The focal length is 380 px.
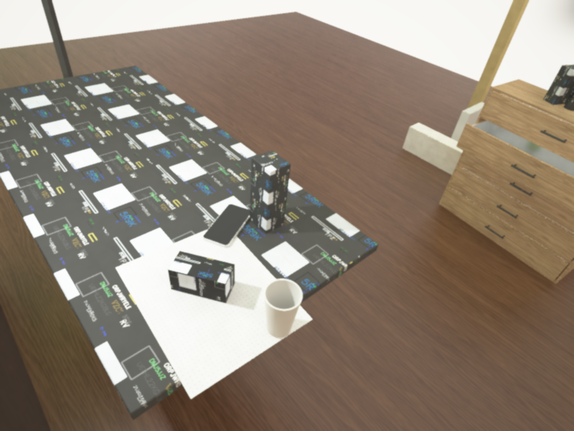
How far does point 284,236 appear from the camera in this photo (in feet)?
3.332

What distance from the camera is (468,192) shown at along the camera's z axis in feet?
7.939

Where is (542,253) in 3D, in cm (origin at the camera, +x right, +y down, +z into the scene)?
(144.7, 21.8, 216.7)

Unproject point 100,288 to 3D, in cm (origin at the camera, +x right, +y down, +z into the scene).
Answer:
(-40.9, 16.0, 84.0)

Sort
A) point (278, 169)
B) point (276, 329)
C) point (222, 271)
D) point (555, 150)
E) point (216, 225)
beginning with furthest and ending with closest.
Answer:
point (555, 150), point (216, 225), point (278, 169), point (222, 271), point (276, 329)

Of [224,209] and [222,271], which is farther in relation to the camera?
[224,209]

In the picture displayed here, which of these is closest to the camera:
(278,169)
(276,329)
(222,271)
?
(276,329)

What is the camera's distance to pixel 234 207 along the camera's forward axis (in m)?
1.070

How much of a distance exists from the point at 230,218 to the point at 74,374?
1.079m

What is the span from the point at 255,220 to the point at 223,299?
27.0cm

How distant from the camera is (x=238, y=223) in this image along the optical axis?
40.26 inches

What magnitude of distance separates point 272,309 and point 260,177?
1.139 ft

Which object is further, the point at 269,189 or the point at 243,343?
the point at 269,189

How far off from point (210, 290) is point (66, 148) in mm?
782

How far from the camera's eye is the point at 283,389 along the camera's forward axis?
5.177 ft

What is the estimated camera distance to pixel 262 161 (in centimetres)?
91.4

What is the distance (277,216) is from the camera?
1006mm

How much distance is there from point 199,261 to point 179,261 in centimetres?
4.4

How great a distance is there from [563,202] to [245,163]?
1607mm

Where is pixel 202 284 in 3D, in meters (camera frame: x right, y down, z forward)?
(-0.179, 0.146, 0.812)

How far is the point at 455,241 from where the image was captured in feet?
7.780

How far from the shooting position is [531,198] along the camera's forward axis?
2115mm
